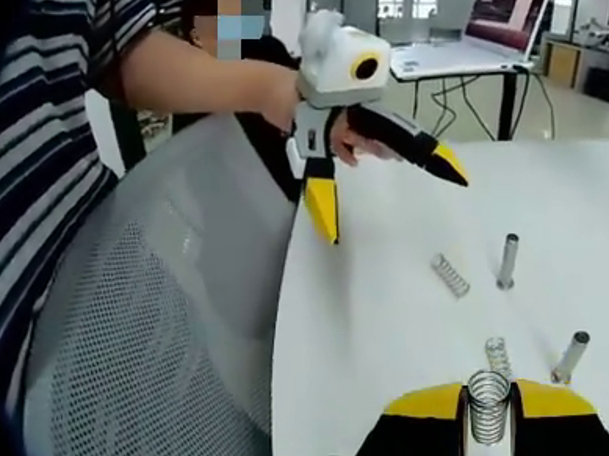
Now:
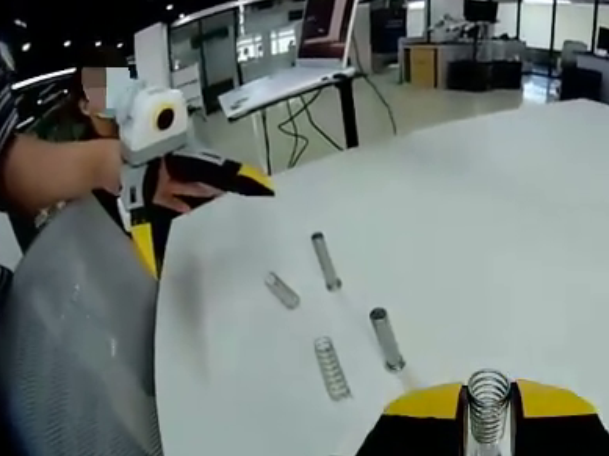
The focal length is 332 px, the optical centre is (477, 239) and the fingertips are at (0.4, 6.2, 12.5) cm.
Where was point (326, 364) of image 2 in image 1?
[492, 363]
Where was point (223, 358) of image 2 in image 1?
[369, 332]
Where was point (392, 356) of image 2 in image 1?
[563, 370]
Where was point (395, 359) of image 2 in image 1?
[564, 373]
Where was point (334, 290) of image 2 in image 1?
[504, 289]
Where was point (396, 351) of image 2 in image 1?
[572, 369]
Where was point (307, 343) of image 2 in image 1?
[474, 338]
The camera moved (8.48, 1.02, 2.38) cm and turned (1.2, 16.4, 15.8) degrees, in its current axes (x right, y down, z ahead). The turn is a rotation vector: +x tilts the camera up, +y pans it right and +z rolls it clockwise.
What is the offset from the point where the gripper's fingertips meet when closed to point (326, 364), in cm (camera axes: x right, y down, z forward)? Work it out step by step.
Match in image 1: (492, 363)
Lens distortion: too large to triangulate
Depth by eye: about 22.5 cm
Right of the camera: about -11.7 cm
Down from the camera: about 9.6 cm
Offset = (right, down, depth) - fingertips = (-11.7, 9.6, 22.5) - (0.4, 6.2, 12.5) = (-12.1, 3.4, 10.0) cm
Between the fingers? no
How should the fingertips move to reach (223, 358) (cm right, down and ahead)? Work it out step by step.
Match in image 1: (369, 332)
Lens distortion: too large to triangulate
Depth by eye: about 21.4 cm
Right of the camera: about -22.4 cm
Down from the camera: about 10.4 cm
Offset = (right, down, depth) - fingertips = (-22.4, 10.4, 21.4) - (0.4, 6.2, 12.5) = (-22.8, 4.2, 8.9) cm
Between the fingers? no
